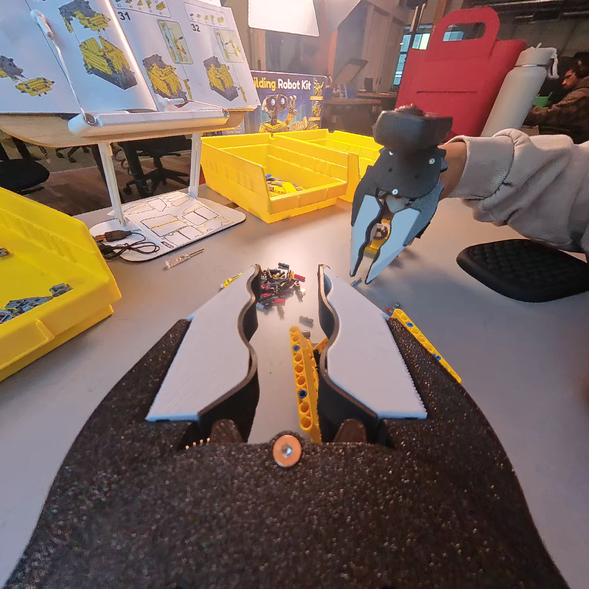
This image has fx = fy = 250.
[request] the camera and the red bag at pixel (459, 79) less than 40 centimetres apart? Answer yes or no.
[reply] No
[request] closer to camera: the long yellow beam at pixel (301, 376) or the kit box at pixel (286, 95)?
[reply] the long yellow beam
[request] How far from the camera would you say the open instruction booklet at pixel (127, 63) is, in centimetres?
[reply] That's 28.4 centimetres.
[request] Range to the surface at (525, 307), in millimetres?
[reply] Roughly 315 millimetres from the viewpoint.
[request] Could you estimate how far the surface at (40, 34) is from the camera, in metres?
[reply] It's about 0.238 metres away.
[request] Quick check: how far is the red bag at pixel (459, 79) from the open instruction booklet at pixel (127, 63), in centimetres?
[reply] 99.0 centimetres
